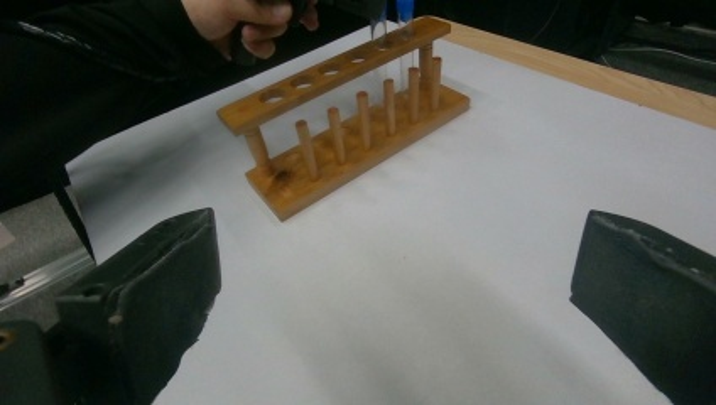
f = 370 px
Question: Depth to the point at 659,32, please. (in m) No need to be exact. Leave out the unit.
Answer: 1.70

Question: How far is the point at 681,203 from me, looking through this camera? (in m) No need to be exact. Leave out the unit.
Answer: 0.28

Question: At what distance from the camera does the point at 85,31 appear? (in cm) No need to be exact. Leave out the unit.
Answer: 29

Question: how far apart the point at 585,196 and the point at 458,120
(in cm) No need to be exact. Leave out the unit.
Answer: 15

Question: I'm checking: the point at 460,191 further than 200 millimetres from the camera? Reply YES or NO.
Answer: YES.

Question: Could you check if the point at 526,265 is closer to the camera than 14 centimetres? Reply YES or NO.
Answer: NO.

